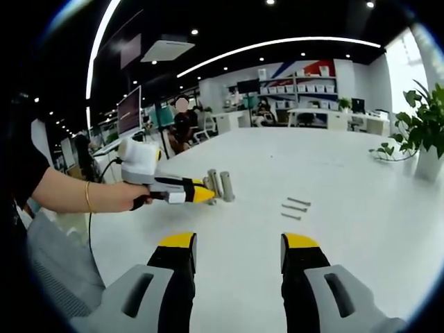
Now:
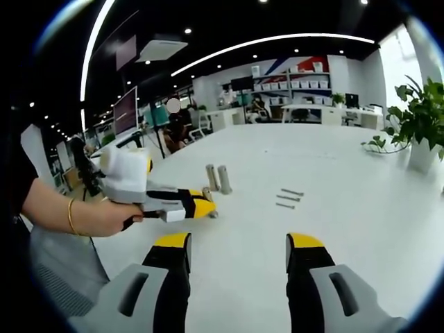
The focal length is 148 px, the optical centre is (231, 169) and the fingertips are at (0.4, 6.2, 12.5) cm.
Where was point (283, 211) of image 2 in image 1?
[288, 221]
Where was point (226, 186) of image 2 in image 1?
[229, 193]
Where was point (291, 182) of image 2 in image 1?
[296, 189]
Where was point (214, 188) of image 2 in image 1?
[216, 194]
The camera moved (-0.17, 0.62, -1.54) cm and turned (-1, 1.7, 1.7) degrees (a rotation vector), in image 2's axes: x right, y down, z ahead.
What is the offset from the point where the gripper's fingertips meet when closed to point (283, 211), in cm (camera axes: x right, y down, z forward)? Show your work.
Same point in image 1: (288, 221)
Lens distortion: small
With the camera's turn undone = (288, 221) rotated by (1, -1.7, -1.7) degrees = (284, 216)
Parallax in y = 216 - 211 = 5 px, too small to triangulate
Estimated depth ~ 25.5 cm
Right of the camera ~ 9.7 cm
Down from the camera ~ 7.8 cm
From the fingertips = (right, down, depth) - fingertips = (9.7, 7.8, 25.5) - (0.4, 6.2, 12.5) = (9.3, 1.6, 13.0) cm
Would closing now pinch that exact spot? no
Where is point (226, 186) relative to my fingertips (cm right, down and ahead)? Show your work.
Same point in image 1: (229, 193)
Lens distortion: small
With the camera's turn undone = (229, 193) rotated by (1, -1.7, -1.7) degrees = (225, 190)
Parallax in y = 190 - 186 = 4 px, too small to triangulate
Estimated depth ~ 33.2 cm
Right of the camera = (x - centre x) * depth / focal length = (226 - 231) * 33.2 / 148 = -1.1 cm
Down from the camera = (y - centre y) * depth / focal length = (186 - 169) * 33.2 / 148 = 3.8 cm
From the fingertips = (right, down, depth) - fingertips = (-1.1, 3.8, 33.2) - (0.4, 6.2, 12.5) = (-1.5, -2.4, 20.7) cm
Would closing now pinch that exact spot? no
